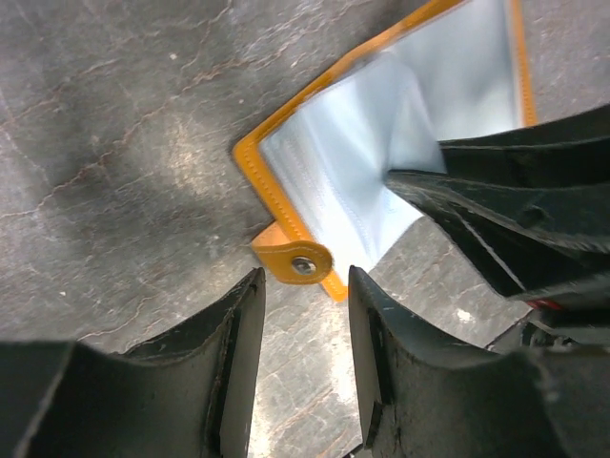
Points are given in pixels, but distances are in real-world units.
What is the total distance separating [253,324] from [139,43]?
0.100m

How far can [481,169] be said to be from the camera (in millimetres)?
160

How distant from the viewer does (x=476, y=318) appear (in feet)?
1.016

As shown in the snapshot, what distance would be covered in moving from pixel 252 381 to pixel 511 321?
1.048ft

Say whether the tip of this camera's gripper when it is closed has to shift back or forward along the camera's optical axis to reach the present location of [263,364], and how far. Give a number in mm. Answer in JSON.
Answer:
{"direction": "forward", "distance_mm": 42}

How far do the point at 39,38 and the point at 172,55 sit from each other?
1.51 inches

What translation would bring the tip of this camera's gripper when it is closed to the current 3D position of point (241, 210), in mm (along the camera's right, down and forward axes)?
(-28, -28, 13)

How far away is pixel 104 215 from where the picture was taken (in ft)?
0.432

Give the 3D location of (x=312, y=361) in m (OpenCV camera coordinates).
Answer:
(0.001, 0.074, 0.211)

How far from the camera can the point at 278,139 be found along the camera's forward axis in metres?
0.153

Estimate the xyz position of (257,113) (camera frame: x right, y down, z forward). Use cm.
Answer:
(-2.2, -4.8, 15.5)

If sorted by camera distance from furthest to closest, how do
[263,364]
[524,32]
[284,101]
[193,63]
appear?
1. [524,32]
2. [263,364]
3. [284,101]
4. [193,63]

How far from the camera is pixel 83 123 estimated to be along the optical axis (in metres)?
0.121

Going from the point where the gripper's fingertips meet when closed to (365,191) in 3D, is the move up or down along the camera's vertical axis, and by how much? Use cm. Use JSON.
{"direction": "up", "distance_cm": 3.8}

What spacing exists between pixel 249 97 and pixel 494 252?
11.9 cm

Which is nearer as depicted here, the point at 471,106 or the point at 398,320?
the point at 398,320

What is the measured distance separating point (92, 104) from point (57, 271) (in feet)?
0.191

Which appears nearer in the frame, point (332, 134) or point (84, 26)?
point (84, 26)

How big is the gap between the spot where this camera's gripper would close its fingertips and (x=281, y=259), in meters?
0.013

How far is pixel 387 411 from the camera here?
0.075 m

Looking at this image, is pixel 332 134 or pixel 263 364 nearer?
pixel 332 134

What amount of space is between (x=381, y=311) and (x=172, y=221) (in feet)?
0.297

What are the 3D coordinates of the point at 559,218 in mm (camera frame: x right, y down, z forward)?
(75, -4, 111)

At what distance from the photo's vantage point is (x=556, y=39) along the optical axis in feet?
0.888

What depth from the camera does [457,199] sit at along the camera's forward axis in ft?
0.489

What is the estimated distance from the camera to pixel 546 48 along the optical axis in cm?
26.6

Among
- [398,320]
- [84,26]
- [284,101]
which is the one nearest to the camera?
[398,320]
